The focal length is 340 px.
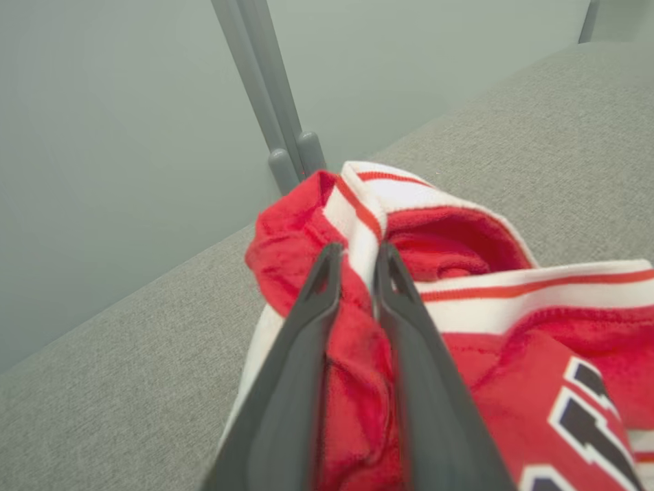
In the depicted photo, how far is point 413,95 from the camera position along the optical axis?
0.64 metres

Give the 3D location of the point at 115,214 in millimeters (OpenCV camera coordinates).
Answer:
(-285, -42, 458)

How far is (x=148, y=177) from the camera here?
0.46 meters

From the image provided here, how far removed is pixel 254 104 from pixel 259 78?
0.04m

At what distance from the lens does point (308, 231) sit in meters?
0.12

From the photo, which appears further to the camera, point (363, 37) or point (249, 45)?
point (363, 37)

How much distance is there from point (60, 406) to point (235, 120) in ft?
1.28

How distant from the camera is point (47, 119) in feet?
1.18

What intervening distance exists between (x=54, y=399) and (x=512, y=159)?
14.26 inches

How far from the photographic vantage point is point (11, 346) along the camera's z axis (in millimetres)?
479

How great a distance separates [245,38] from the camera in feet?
1.39

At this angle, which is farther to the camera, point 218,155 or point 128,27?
point 218,155

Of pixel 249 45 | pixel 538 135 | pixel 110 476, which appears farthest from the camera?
pixel 249 45

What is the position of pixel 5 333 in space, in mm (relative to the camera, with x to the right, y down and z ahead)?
(-443, 122, 465)

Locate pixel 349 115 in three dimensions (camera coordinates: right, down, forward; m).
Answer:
(0.040, -0.233, 0.586)

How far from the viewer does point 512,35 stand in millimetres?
696

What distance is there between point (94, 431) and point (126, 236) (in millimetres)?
364

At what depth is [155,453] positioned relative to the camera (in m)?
0.17

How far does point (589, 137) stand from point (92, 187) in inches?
21.54

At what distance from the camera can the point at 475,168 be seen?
0.878 feet

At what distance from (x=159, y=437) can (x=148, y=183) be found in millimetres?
375

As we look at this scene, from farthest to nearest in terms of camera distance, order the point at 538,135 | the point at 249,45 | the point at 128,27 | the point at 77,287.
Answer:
the point at 77,287, the point at 249,45, the point at 128,27, the point at 538,135

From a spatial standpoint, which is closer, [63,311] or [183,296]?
[183,296]
